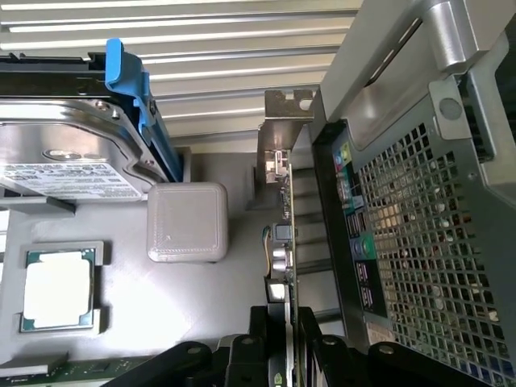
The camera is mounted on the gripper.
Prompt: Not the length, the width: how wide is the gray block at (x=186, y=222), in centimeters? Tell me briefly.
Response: Measured across, the gray block at (x=186, y=222) comes to 2.8 centimeters.

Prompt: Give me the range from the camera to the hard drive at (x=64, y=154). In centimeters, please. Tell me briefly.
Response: Seen from the camera, the hard drive at (x=64, y=154) lies at a depth of 14.2 centimeters.

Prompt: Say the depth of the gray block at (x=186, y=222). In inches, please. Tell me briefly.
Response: From where the picture was taken, the gray block at (x=186, y=222) is about 4.4 inches away.

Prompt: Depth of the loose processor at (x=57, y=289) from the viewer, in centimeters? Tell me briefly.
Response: The loose processor at (x=57, y=289) sits 21.9 centimeters from the camera.

